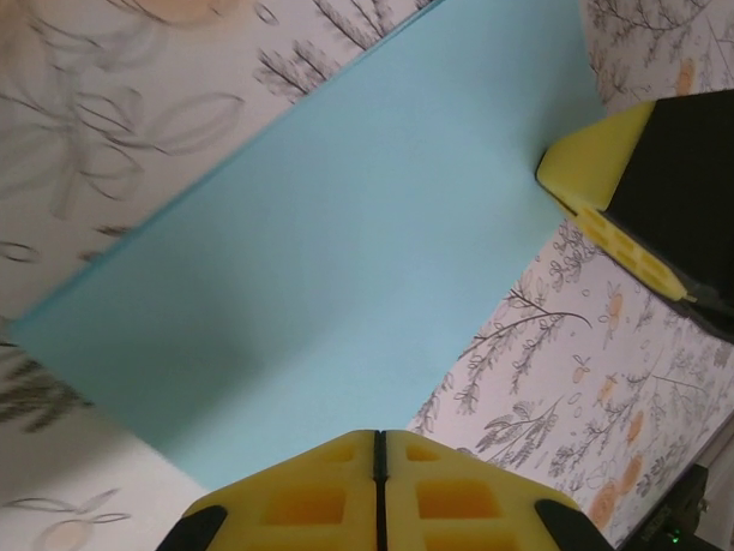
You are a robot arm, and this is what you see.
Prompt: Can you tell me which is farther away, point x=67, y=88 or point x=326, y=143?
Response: Point x=326, y=143

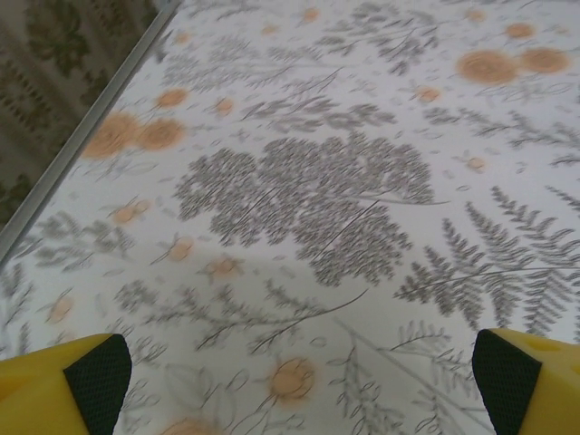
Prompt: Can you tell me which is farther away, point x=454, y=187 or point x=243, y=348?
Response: Point x=454, y=187

